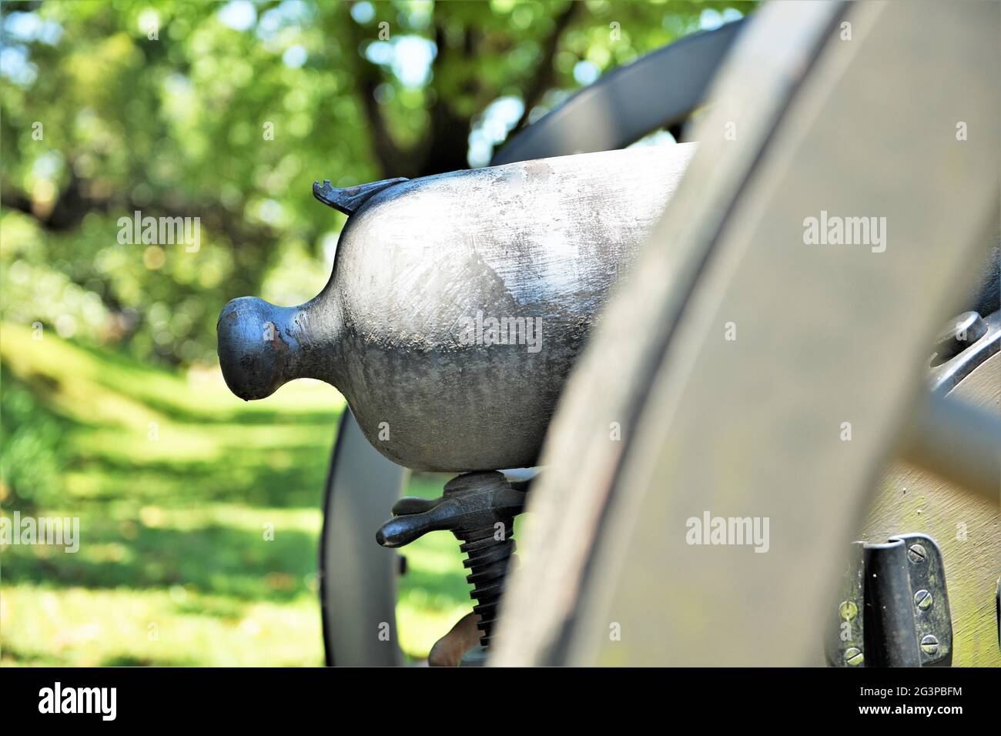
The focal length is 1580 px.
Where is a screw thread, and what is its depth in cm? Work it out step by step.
Location: (487, 571)
Edges: (484, 646), (489, 526)
Size in pixels = √((489 - 484)² + (646 - 526)²) = 120 px
True size ≈ 10.6 cm
Depth = focal length × true size / size in pixels = 1580 × 10.6 / 120 = 139.6 cm
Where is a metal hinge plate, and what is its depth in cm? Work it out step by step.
Location: (893, 607)
Edges: (876, 666), (914, 533)
Size in pixels = √((914 - 876)² + (666 - 533)²) = 138 px
True size ≈ 10.6 cm
Depth = focal length × true size / size in pixels = 1580 × 10.6 / 138 = 121.4 cm
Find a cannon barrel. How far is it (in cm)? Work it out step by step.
Location: (457, 299)
Edges: (241, 396), (694, 147)
Size in pixels = √((694 - 241)² + (396 - 147)²) = 517 px
True size ≈ 41.6 cm
Depth = focal length × true size / size in pixels = 1580 × 41.6 / 517 = 127.1 cm
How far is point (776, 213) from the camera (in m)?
0.757
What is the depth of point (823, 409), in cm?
76.3
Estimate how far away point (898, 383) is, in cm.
76.7
